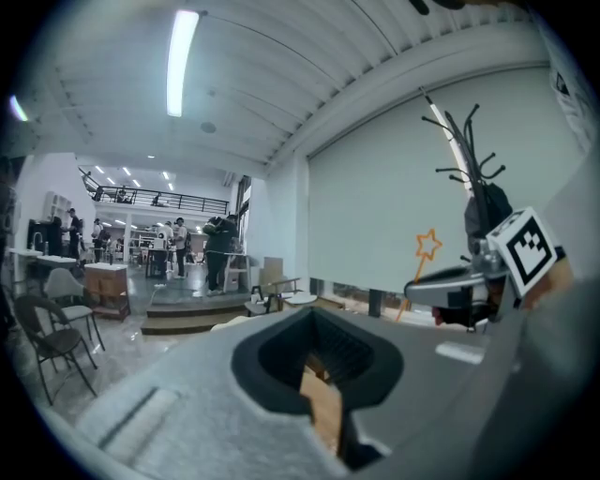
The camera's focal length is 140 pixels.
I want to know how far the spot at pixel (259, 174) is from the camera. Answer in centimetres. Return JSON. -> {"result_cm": 255.8}
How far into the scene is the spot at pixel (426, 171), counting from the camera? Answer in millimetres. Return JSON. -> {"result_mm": 832}
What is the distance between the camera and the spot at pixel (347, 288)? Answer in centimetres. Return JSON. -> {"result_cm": 202.0}
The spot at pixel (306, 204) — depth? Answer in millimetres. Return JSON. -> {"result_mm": 1920}
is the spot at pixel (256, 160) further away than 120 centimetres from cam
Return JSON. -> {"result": true}
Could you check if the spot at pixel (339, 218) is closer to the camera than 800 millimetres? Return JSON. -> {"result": false}
